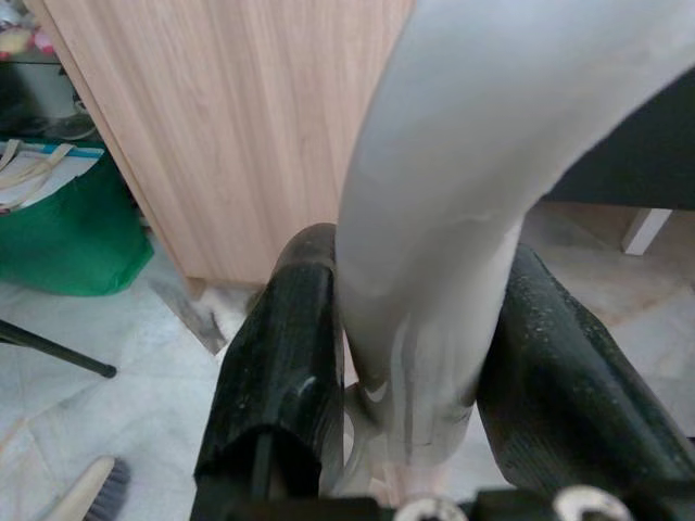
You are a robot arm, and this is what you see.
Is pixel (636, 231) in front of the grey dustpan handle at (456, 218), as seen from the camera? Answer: no
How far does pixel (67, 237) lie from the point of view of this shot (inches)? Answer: 34.3 inches
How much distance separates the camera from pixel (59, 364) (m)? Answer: 0.889 meters
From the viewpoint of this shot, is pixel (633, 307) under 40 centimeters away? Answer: no
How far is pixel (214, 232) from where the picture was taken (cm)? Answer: 79.6 centimeters
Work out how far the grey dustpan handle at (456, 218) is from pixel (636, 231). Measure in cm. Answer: 105.8 centimeters
